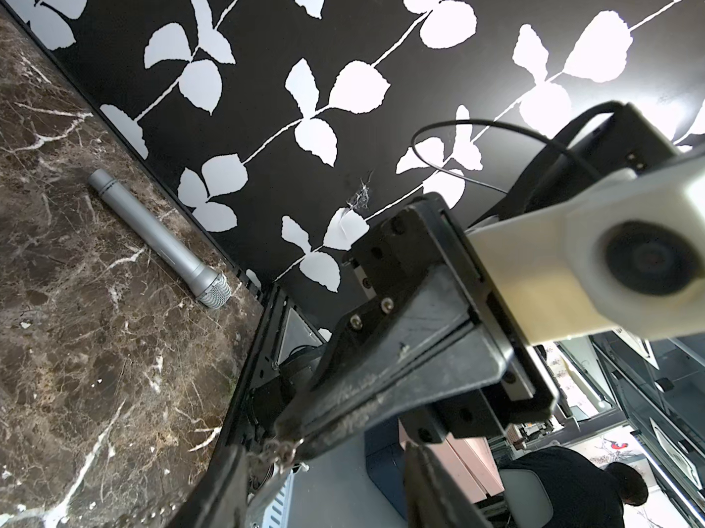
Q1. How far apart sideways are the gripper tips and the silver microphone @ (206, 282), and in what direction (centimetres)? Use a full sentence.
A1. The left/right displacement of the silver microphone relative to the tool tip is 17.1 cm left.

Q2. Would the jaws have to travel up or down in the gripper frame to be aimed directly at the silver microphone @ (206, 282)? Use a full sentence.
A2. In the gripper frame, pointing straight at the silver microphone @ (206, 282) requires the gripper to move down.

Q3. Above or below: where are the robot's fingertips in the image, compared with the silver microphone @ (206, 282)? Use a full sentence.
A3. In the image, the robot's fingertips are below the silver microphone @ (206, 282).

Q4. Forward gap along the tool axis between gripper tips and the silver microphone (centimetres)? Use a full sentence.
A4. The along-axis distance from the fingertips to the silver microphone works out to 36.2 cm.

